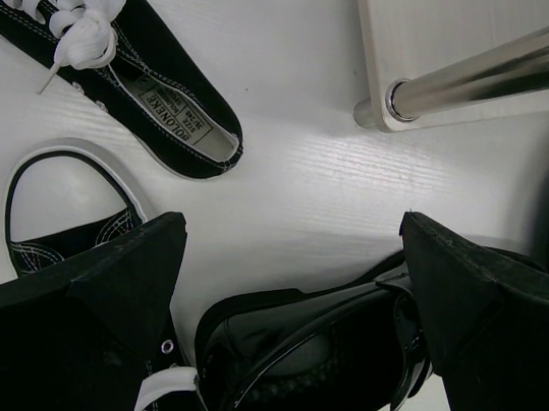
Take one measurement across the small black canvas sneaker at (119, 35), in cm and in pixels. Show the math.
True size ≈ 7.0 cm
Edge pixels: (67, 81), (151, 8)
Size in pixels = √((151 - 67)² + (81 - 8)²) = 111 px
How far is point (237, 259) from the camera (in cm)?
31.3
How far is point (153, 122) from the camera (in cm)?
24.3
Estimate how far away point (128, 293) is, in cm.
10.2
